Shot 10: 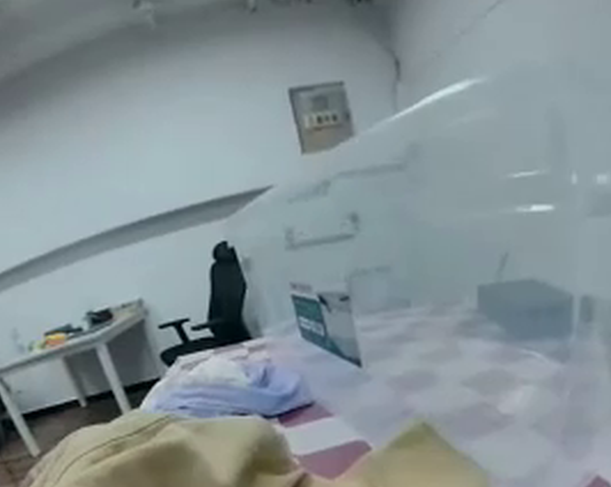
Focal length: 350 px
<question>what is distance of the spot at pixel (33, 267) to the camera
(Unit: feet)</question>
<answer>8.8</answer>
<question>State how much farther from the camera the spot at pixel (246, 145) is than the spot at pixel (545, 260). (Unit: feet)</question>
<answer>9.0</answer>
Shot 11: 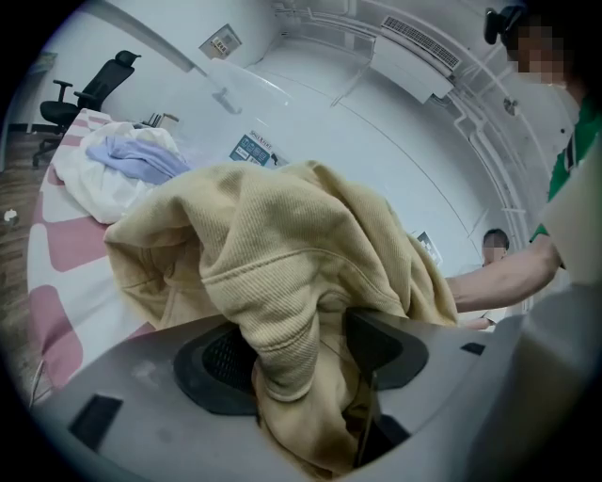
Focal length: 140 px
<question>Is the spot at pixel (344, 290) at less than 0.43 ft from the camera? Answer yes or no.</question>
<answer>Yes.</answer>
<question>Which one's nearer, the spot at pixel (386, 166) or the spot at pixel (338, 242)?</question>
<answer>spot at pixel (338, 242)</answer>
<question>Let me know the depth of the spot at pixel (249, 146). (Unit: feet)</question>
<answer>0.9</answer>
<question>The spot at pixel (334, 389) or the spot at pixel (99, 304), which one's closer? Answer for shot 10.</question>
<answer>spot at pixel (334, 389)</answer>
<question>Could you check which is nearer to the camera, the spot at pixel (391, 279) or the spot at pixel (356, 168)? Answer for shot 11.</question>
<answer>spot at pixel (391, 279)</answer>
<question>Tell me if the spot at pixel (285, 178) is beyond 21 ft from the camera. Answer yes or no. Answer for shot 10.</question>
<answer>No.</answer>
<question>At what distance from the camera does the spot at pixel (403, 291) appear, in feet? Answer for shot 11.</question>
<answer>0.3</answer>
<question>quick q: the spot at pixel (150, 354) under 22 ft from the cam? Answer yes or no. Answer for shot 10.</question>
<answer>Yes.</answer>
